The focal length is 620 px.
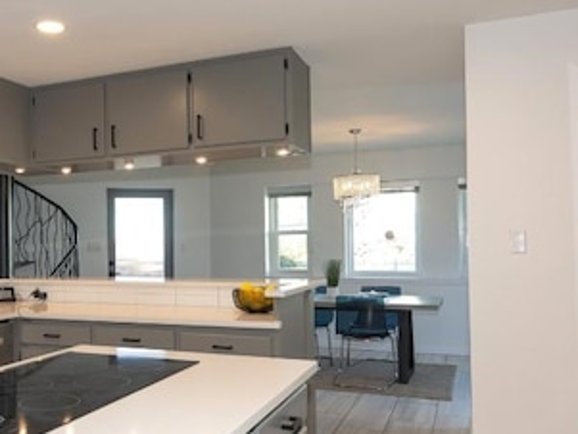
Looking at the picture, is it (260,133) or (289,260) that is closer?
(260,133)

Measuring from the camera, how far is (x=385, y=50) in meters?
3.84

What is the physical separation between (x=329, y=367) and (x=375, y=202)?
220 cm

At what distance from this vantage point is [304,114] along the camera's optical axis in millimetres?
3890

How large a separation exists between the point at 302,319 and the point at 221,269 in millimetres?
4373

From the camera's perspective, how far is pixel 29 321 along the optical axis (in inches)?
141

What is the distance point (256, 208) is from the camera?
8.15 m

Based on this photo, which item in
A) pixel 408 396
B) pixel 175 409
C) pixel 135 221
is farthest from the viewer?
pixel 135 221

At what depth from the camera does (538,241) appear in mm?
3379

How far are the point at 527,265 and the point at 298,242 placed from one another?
193 inches

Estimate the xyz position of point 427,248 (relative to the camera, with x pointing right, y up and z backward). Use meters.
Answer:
(1.56, -0.38, -7.77)

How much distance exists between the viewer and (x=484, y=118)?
3.46 metres

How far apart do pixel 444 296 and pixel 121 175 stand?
4.00 metres

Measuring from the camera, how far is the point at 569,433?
3301mm

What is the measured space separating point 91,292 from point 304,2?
7.85ft

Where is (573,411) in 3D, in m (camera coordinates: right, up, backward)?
(1.33, -0.94, -3.30)

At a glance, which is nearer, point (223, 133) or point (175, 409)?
point (175, 409)

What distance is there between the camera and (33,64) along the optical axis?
3583 millimetres

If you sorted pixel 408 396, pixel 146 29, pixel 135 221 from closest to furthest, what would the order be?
1. pixel 146 29
2. pixel 408 396
3. pixel 135 221

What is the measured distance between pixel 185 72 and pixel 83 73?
70cm

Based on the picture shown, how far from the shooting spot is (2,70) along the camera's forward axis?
3.66 metres

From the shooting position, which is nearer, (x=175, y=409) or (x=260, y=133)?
(x=175, y=409)

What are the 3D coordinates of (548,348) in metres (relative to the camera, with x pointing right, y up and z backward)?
(1.23, -0.65, -3.34)
